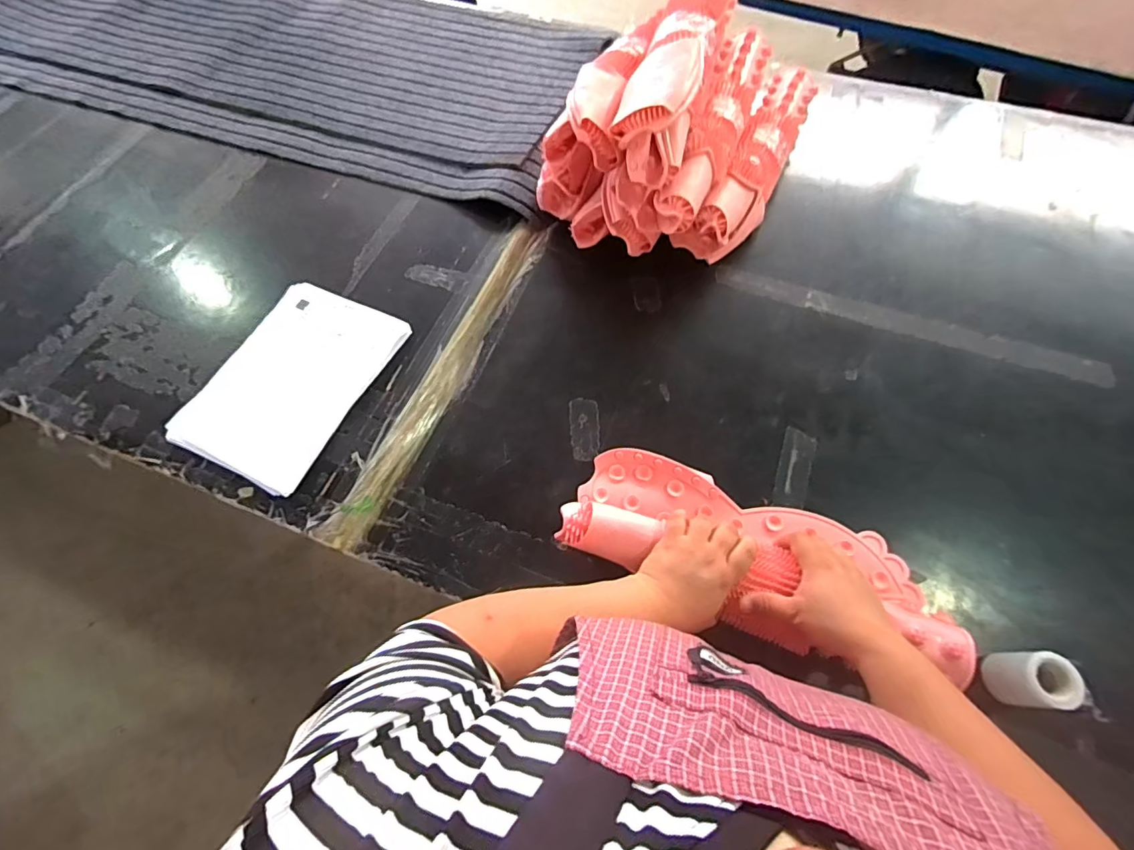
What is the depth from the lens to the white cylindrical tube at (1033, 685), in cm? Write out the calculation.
Edges: (980, 677), (1086, 685)
Physical size across the view ≈ 10.8 cm
Size in the image = √((1086 − 980)² + (685 − 677)²) = 106 px
Focal length ≈ 500 px
Depth = focal length × physical size / size in the image = 500 × 10.8 / 106 = 50.9 cm
